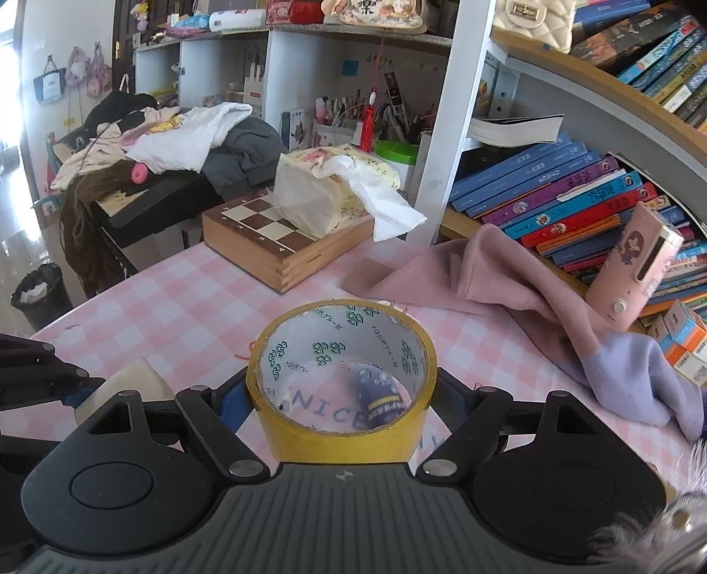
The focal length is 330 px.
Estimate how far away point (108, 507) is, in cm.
3.6
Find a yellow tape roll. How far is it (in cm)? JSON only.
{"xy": [313, 335], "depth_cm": 15.8}
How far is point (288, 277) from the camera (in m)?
0.35
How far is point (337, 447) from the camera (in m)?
0.10
